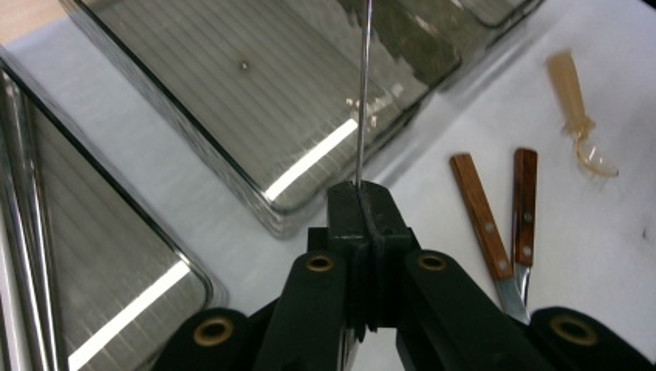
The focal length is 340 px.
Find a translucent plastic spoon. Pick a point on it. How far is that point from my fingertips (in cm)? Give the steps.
Where the fingertips would meet: pixel (356, 207), depth ≈ 11.4 cm
Translucent plastic spoon: pixel (579, 124), depth ≈ 29.4 cm
Forward = object depth - fingertip depth = 29.4 - 11.4 = 18.0 cm
Right of the fingertips ≈ 21.3 cm
Down from the fingertips ≈ -6.2 cm
Distance = sqrt(forward^2 + right^2 + down^2) = sqrt(18.0^2 + 21.3^2 + (-6.2)^2) = 28.6 cm
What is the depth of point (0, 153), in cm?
22.1
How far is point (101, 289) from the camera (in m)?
0.205
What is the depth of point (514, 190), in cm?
27.0
